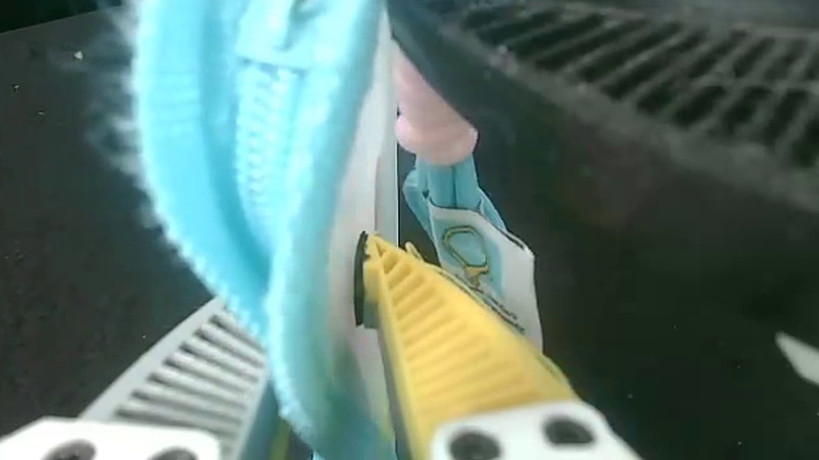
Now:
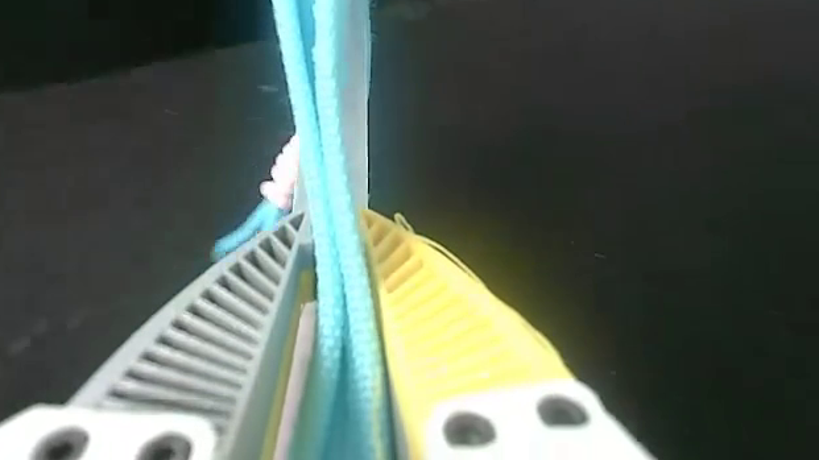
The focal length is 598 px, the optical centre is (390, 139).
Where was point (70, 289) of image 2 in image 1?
out of view
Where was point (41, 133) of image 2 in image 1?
out of view
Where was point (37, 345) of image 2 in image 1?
out of view
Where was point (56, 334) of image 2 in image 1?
out of view
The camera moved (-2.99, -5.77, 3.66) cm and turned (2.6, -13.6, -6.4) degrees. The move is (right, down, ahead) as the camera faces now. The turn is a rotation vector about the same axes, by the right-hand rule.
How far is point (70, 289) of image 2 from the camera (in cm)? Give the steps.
Same point in image 1: out of view, so can't triangulate
Estimated depth: about 34.6 cm
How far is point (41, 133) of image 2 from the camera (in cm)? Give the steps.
Same point in image 1: out of view, so can't triangulate
Estimated depth: about 46.1 cm
